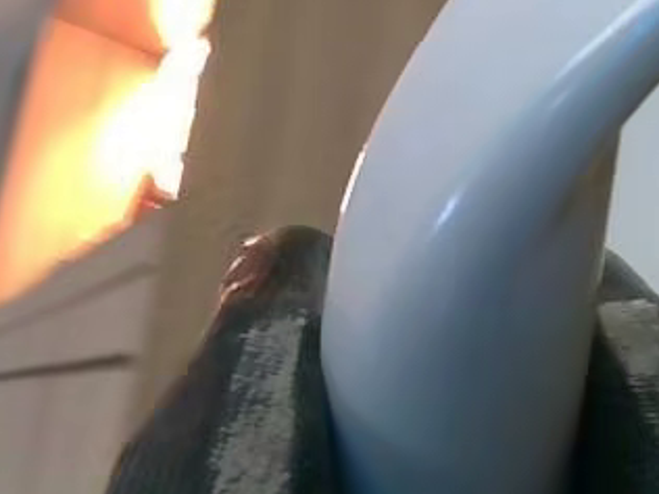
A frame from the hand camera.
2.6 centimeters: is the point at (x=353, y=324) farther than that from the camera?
yes
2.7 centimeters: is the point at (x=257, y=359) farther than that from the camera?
yes
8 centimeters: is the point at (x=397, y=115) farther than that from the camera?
no
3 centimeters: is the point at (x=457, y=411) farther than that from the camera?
yes
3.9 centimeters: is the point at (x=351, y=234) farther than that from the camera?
yes
